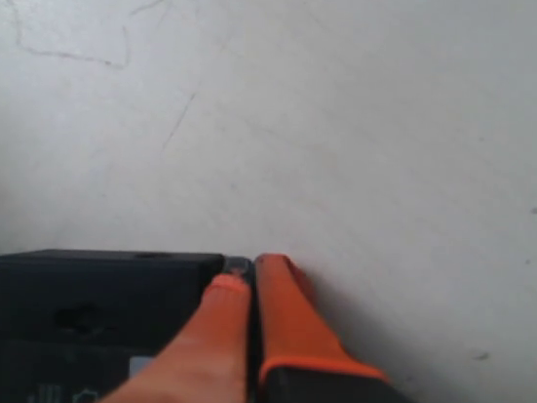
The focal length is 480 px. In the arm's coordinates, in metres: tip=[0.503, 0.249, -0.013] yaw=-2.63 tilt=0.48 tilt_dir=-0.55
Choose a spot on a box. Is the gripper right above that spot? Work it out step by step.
Box: pixel (85, 320)
Going straight down, the gripper lands at: (256, 290)
Error right in the image ≈ -0.032 m
Error up in the image ≈ -0.004 m
Image right, in the arm's axes = (cos(yaw), sin(yaw)) = (cos(-2.63), sin(-2.63)) = (-0.872, -0.490)
Image up, in the arm's axes = (-sin(yaw), cos(yaw)) = (0.490, -0.872)
Move = error right × image right + error up × image up = -0.032 × (-0.872, -0.490) + (-0.004) × (0.490, -0.872) = (0.026, 0.019) m
Goal = tip + move = (0.503, 0.249) + (0.026, 0.019) = (0.529, 0.268) m
Length of the move = √(0.026² + 0.019²) = 0.032 m
Lined up (within 0.02 m)? 0.032 ≥ 0.02, so no
